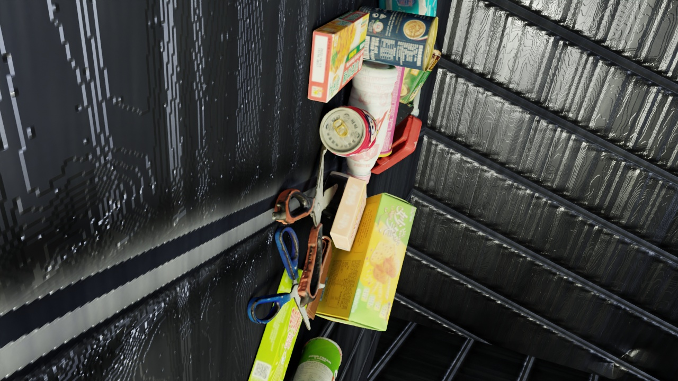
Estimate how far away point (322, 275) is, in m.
0.739
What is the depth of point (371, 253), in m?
0.782
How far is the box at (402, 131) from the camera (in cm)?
100.2
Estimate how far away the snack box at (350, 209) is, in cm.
72.0
